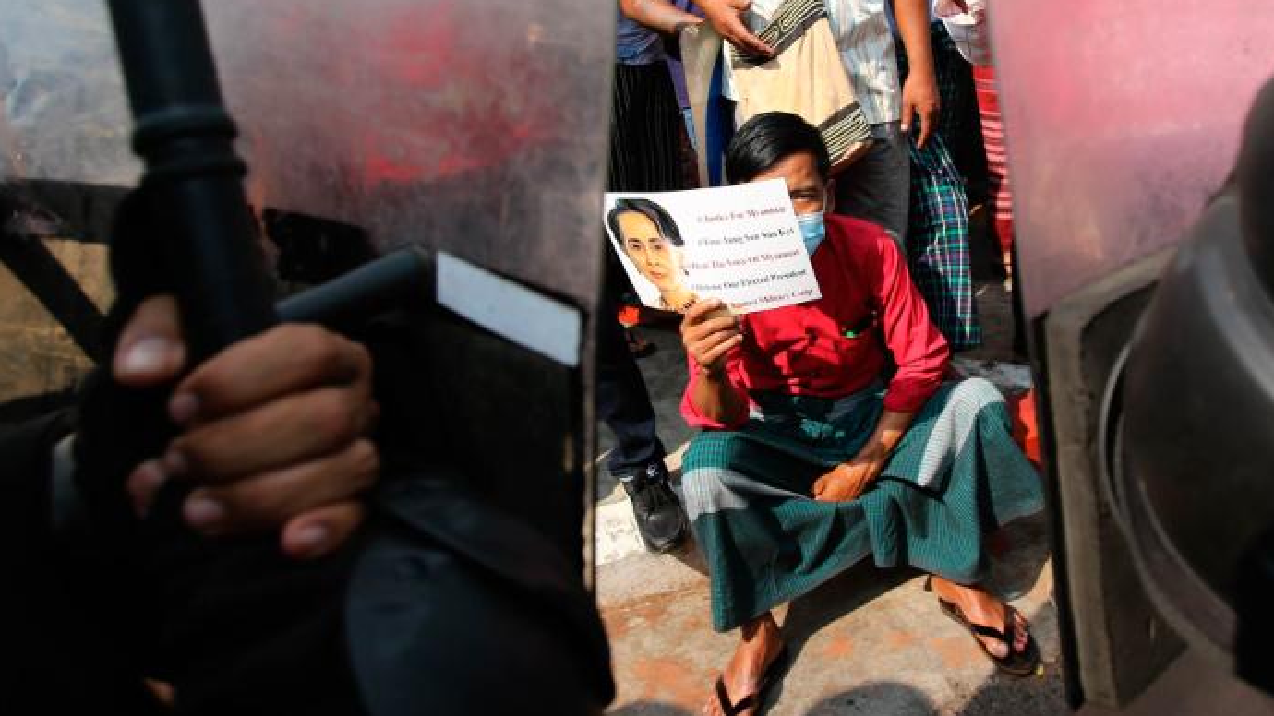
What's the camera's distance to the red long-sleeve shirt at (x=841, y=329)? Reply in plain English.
From the lens, the red long-sleeve shirt at (x=841, y=329) is about 205.7 cm away.
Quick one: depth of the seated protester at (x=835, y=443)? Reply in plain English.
Along the camera's viewing axis, the seated protester at (x=835, y=443) is 206.8 cm out.
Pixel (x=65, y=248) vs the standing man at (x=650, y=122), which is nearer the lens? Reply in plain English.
Looking at pixel (x=65, y=248) and the standing man at (x=650, y=122), the camera sits closer to pixel (x=65, y=248).
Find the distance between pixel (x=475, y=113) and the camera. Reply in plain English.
From the lens, pixel (x=475, y=113) is about 97.1 cm away.
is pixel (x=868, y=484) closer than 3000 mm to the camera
yes
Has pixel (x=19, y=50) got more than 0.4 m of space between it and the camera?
yes
